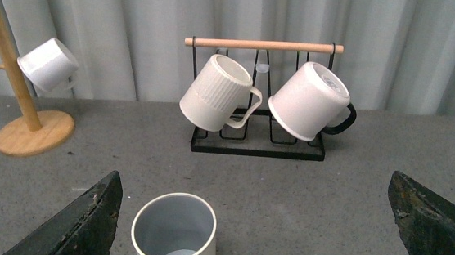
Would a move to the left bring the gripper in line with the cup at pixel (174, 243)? yes
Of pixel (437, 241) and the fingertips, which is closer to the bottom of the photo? Pixel (437, 241) is nearer the bottom of the photo than the fingertips.
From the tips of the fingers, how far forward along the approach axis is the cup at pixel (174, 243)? 17.7cm in the pointing direction.
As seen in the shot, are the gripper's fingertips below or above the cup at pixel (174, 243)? The gripper's fingertips appear above the cup at pixel (174, 243) in the shot.
